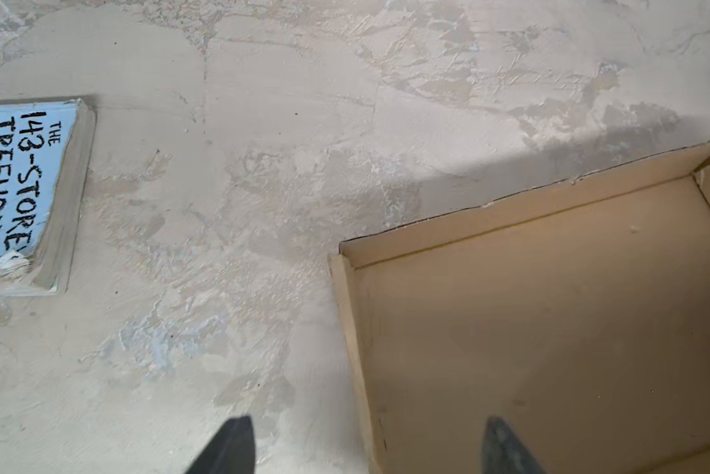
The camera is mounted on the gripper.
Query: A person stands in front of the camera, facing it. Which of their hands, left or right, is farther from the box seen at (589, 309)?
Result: Right.
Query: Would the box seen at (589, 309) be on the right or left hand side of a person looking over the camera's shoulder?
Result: Right.
